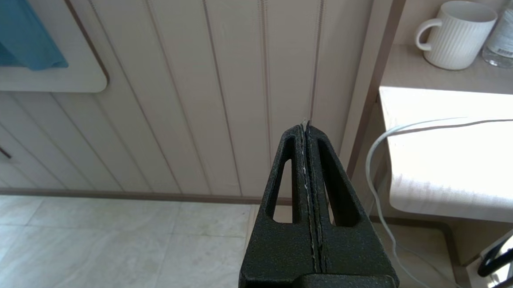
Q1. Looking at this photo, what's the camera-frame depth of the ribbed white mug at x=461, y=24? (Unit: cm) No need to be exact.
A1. The depth is 49 centimeters.

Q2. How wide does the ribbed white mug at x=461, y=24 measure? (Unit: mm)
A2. It's about 103 millimeters across.

